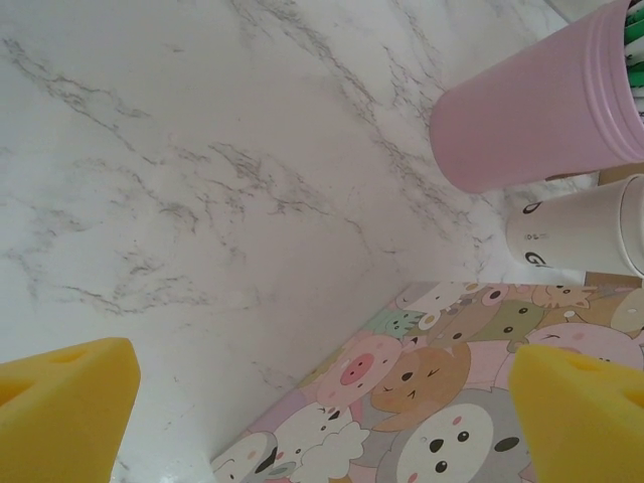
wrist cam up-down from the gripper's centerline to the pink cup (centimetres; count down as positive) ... -2
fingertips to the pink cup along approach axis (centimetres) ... 21
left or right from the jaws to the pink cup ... right
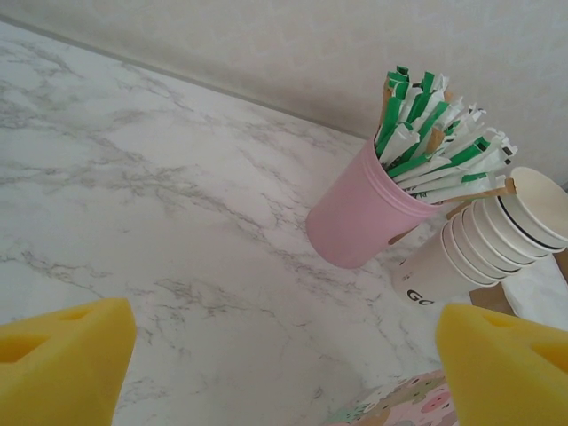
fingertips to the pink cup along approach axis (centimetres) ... 27
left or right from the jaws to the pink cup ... right
